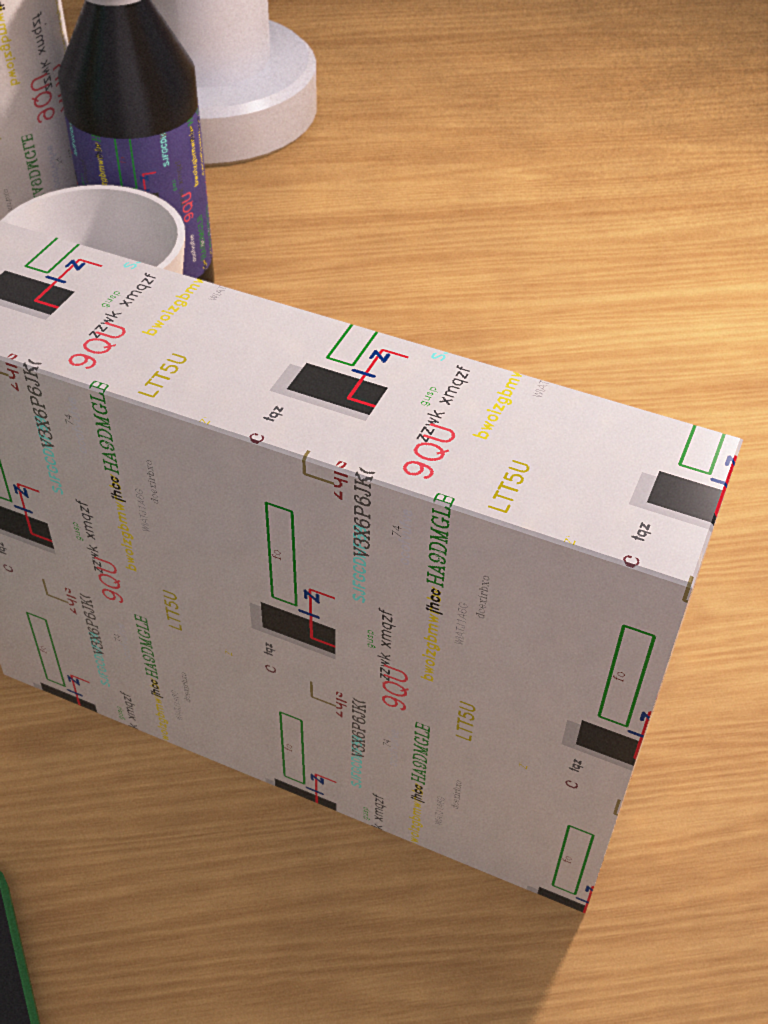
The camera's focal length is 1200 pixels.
What depth would a depth sensor at the camera report for the box at column 342, row 556?
A: 60 cm
B: 31 cm
C: 227 cm
D: 116 cm

B

In this picture, how far from the camera is the point at column 95, row 479?
A: 33 cm
B: 7 cm
C: 16 cm

A

How far from the camera would you say the point at column 212, row 721 is?
A: 10 cm
B: 78 cm
C: 20 cm
D: 39 cm

D

how far between the point at column 224, row 802 and the box at column 342, row 556
A: 14 cm
B: 6 cm
C: 9 cm

A

